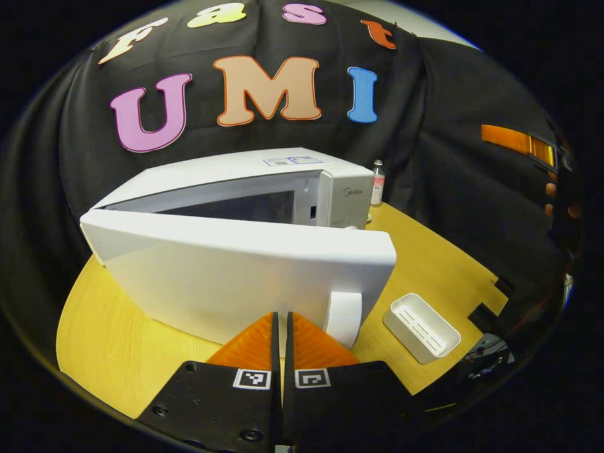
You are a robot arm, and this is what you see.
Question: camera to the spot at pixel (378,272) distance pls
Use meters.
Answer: 0.118

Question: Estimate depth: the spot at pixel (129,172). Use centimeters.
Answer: 47.4

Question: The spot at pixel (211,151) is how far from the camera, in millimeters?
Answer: 558

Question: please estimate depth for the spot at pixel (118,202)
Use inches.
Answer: 6.7

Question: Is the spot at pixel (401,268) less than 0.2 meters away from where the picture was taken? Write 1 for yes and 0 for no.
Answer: 0

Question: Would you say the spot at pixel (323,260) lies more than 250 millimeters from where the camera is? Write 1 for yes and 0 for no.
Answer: 0

